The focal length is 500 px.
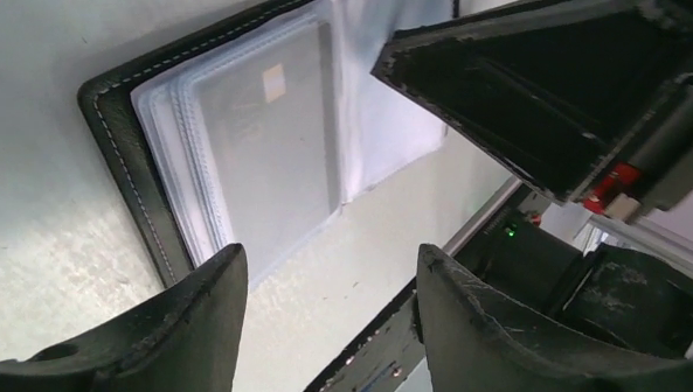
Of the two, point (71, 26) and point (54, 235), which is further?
point (54, 235)

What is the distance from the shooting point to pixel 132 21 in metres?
0.124

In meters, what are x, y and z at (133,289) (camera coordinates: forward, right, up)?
(0.167, -0.072, -0.032)

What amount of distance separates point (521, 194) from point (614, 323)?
0.405ft

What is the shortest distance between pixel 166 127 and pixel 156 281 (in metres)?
0.065

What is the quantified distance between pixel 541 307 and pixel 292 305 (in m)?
0.212

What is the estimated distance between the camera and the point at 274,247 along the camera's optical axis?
19.6 cm

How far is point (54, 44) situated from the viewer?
11.3 centimetres

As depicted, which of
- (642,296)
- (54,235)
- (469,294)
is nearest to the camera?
(469,294)

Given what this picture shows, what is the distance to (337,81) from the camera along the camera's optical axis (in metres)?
0.178

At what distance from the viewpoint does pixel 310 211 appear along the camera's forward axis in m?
0.203

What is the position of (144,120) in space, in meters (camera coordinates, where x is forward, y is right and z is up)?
(0.129, -0.052, 0.020)

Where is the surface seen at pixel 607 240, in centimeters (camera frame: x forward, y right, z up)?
(77.2, 39.7, -6.9)

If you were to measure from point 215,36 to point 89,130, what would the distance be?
42 millimetres

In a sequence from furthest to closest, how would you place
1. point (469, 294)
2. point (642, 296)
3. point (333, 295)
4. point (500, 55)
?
point (642, 296) → point (333, 295) → point (500, 55) → point (469, 294)

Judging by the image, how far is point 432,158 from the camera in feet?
0.927

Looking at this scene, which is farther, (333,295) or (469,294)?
(333,295)

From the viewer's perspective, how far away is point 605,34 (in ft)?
0.493

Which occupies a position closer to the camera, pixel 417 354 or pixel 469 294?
pixel 469 294

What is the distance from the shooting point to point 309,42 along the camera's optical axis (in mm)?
159

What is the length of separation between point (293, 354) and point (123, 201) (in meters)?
0.159

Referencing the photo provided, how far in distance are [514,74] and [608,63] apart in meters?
0.027

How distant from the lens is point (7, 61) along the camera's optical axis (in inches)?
4.24
